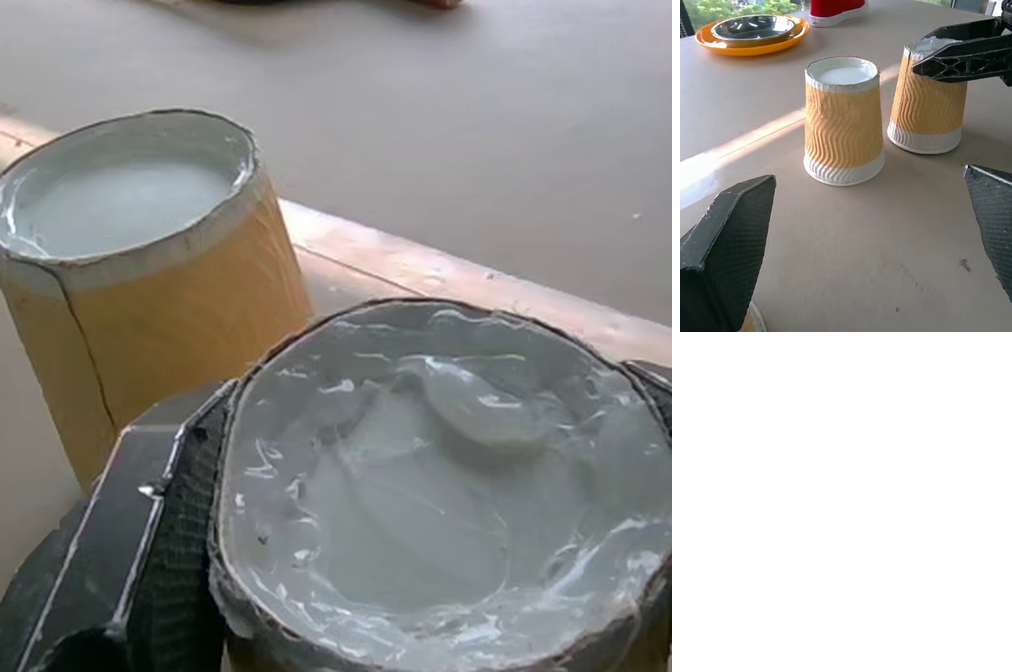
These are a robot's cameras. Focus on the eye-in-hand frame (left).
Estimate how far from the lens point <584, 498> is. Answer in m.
0.08
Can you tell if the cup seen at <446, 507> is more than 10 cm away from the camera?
no
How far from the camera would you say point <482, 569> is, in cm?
7
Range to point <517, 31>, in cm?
38
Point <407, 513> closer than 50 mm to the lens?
no
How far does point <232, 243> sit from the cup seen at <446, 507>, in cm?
8
